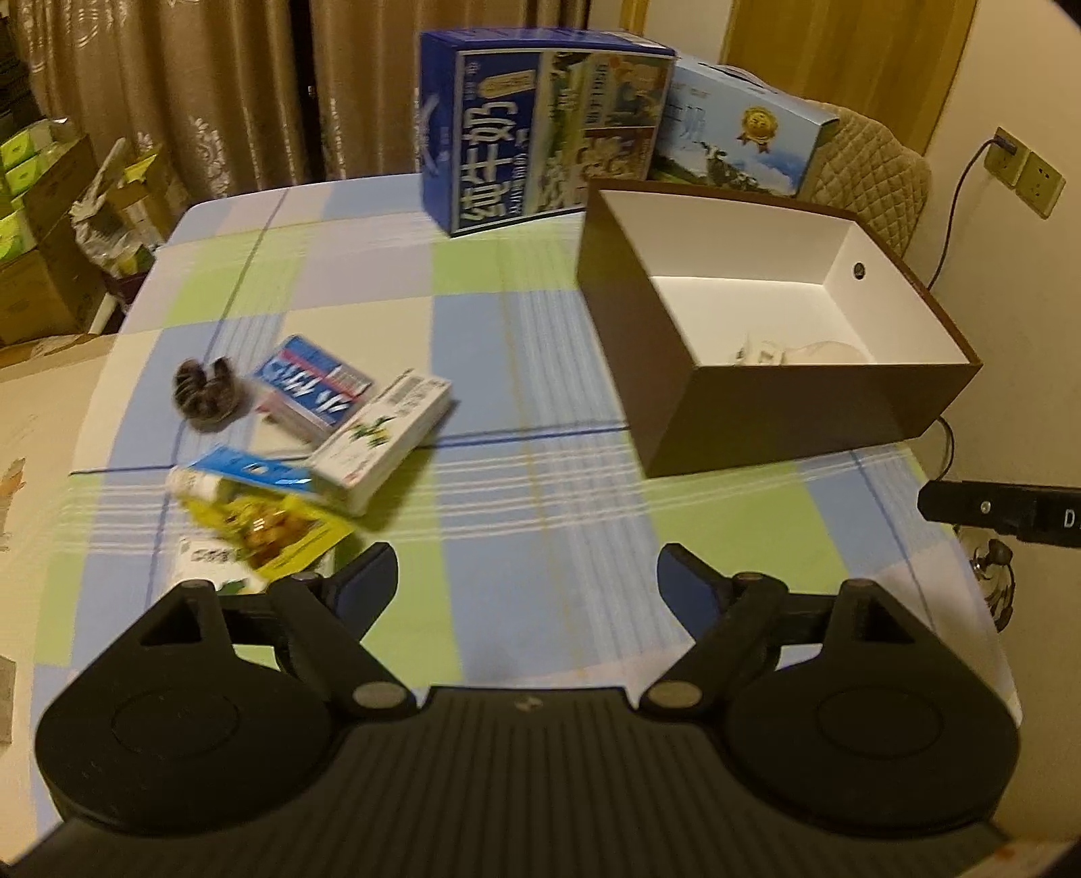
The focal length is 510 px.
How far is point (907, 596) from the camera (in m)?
0.310
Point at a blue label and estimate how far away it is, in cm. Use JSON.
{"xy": [238, 477], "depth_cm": 30.8}
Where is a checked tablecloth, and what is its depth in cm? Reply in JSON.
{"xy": [525, 351], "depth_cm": 43.5}
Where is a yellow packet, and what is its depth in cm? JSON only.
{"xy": [278, 533], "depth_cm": 26.6}
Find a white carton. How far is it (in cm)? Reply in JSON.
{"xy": [380, 448], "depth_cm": 30.6}
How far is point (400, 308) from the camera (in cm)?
45.5
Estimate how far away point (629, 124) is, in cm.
51.1
